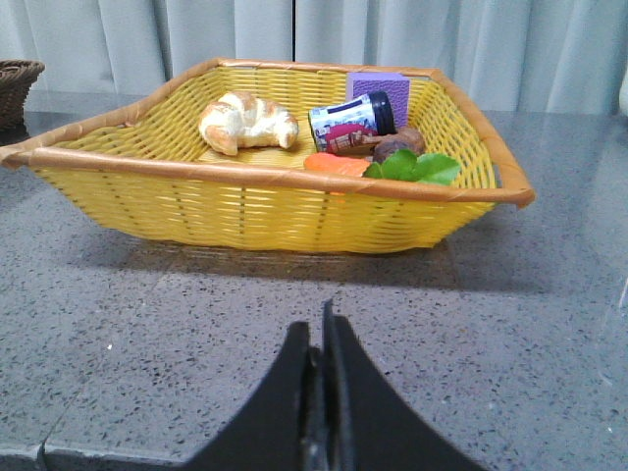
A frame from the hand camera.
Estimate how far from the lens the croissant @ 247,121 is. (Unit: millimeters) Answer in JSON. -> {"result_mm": 478}
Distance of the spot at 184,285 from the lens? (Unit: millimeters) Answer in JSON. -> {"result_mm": 287}
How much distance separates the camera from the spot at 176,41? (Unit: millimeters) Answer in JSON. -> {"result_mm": 722}
